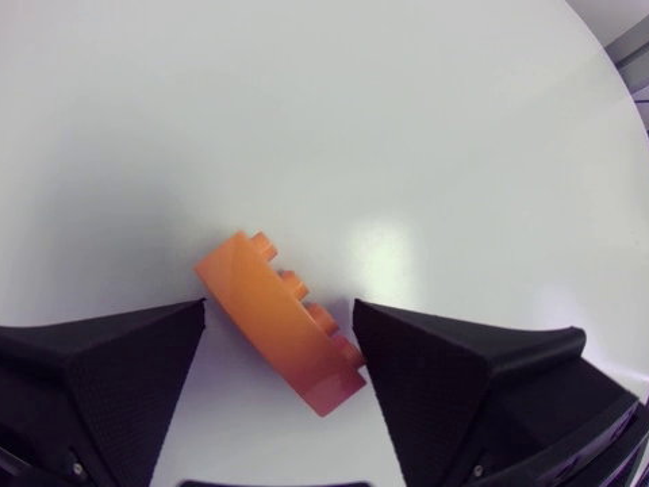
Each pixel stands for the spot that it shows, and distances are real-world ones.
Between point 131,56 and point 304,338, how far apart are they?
155 mm

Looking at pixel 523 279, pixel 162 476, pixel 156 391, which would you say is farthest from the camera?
pixel 523 279

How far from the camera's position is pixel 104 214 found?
4.18 inches

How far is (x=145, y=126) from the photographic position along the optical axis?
111mm

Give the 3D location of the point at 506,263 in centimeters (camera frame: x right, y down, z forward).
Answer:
(9.2, 1.1, 13.6)

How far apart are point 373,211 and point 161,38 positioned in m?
0.135

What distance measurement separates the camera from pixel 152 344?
2.83 inches

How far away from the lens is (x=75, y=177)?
10.4cm

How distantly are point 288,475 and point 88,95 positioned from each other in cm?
20.9

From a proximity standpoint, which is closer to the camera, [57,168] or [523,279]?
[57,168]

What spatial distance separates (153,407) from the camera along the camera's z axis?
0.233ft

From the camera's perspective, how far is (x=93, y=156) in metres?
0.106

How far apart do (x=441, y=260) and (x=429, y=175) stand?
0.038 metres

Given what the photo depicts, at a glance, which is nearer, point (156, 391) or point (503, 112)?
point (156, 391)

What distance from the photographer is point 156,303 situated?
108 mm

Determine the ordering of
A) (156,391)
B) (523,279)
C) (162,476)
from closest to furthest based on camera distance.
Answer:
(156,391) < (162,476) < (523,279)

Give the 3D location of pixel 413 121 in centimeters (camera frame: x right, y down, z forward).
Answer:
(4.2, -5.6, 13.1)

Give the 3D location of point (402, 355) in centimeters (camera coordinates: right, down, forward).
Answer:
(2.3, 3.2, 8.3)

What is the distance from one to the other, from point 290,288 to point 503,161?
0.416 feet

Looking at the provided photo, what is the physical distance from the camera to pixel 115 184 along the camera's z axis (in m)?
0.108

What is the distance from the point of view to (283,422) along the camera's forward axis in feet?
0.374

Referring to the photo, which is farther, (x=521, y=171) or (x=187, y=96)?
(x=521, y=171)
